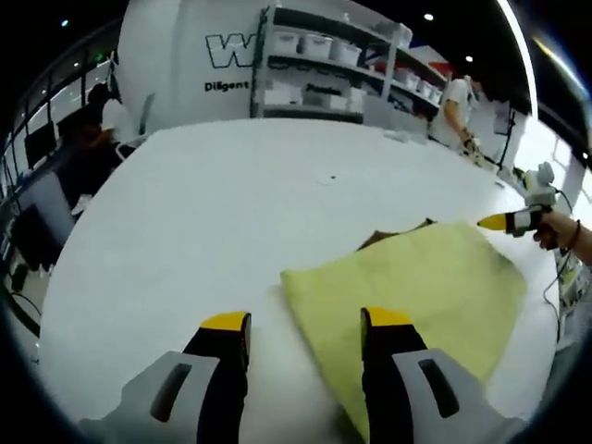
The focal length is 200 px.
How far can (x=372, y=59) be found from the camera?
2064 millimetres

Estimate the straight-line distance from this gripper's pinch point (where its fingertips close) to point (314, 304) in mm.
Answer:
31

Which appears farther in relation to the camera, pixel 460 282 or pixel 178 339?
pixel 460 282

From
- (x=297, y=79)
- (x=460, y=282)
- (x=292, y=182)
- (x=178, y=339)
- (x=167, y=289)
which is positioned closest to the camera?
(x=178, y=339)

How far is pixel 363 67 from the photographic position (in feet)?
6.776

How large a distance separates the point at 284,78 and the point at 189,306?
260.8cm

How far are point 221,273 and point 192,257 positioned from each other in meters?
0.039

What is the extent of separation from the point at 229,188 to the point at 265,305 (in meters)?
0.195

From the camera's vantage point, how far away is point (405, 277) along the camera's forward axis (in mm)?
177

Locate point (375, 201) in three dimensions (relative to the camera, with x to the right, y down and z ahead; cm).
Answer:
(12.0, -3.2, 29.8)

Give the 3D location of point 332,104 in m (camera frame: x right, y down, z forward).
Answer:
(0.368, -1.334, 1.933)

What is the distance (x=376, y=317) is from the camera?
0.299 ft

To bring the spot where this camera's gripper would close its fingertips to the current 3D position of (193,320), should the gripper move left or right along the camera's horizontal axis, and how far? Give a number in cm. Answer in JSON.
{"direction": "left", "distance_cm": 8.3}

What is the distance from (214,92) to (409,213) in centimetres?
240.0

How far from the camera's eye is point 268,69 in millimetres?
1833

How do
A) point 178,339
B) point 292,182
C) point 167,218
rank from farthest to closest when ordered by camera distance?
point 292,182 → point 167,218 → point 178,339

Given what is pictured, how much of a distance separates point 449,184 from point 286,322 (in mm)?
568

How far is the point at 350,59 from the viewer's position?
60.20 inches

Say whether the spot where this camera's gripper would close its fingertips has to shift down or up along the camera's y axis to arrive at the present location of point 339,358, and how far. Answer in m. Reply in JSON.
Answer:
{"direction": "down", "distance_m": 0.046}

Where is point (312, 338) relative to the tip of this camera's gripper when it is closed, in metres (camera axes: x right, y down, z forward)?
(0.011, 0.034, 0.001)

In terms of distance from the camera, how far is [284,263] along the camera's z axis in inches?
7.34

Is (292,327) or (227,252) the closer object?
(292,327)

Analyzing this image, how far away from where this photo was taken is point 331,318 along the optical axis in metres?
0.139

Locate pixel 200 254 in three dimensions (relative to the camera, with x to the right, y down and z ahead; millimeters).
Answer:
(-101, 34, 180)

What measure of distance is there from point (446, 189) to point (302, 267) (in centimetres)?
46.0

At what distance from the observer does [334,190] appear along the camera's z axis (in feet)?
1.017

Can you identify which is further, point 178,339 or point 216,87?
point 216,87
